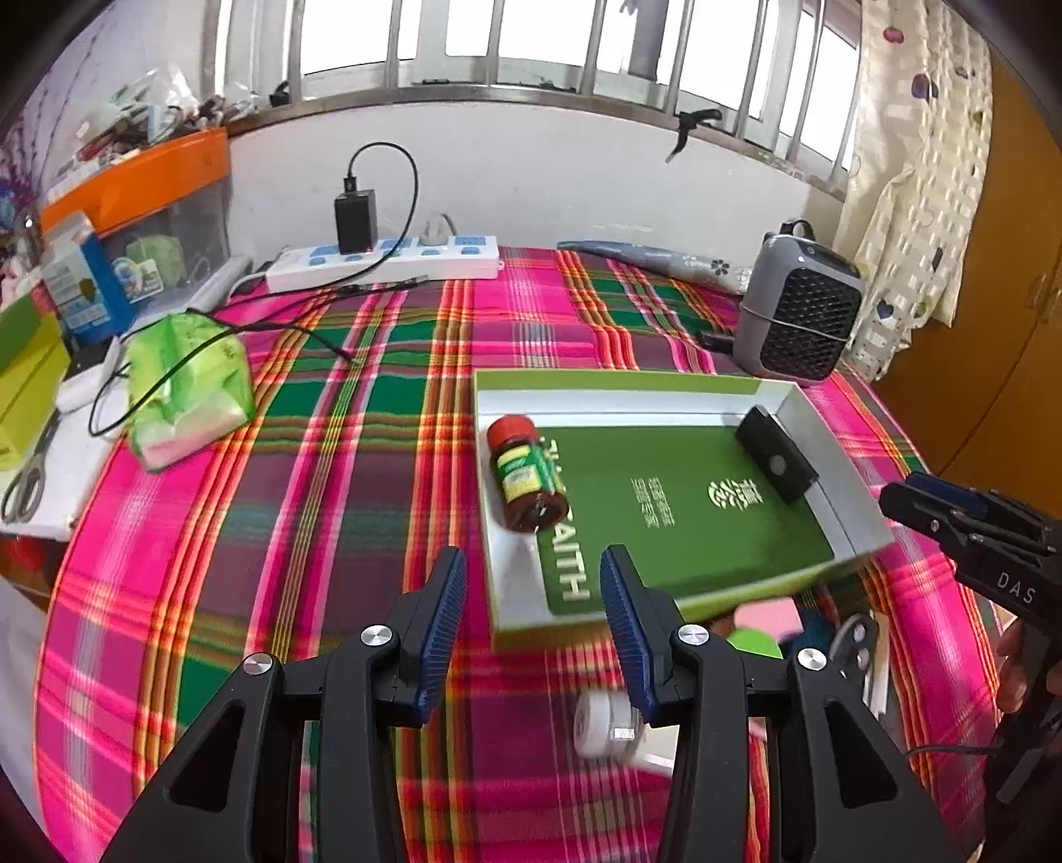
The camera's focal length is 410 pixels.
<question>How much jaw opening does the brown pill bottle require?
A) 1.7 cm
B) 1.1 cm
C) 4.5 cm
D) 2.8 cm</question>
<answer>D</answer>
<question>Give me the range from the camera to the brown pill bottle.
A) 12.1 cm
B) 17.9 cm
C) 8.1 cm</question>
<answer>B</answer>
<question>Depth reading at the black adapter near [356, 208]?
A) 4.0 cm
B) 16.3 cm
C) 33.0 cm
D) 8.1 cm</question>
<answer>C</answer>
